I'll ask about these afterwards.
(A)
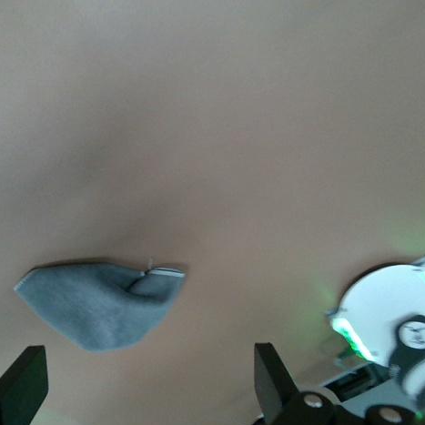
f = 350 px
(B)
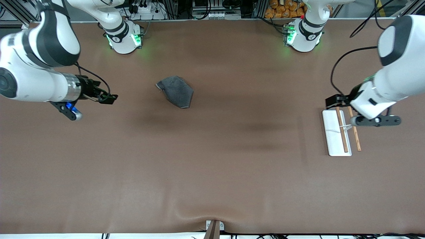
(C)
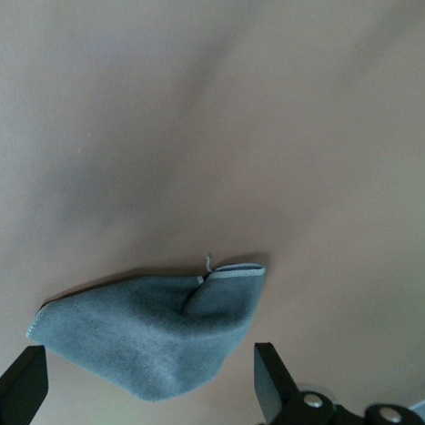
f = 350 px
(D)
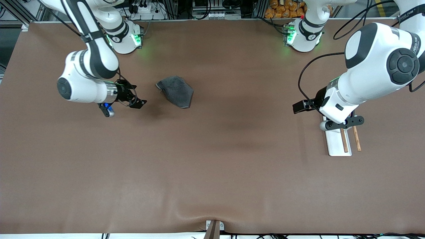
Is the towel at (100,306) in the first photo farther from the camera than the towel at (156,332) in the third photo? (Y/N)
Y.
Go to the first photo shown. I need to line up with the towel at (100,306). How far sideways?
Left 8.8 centimetres.
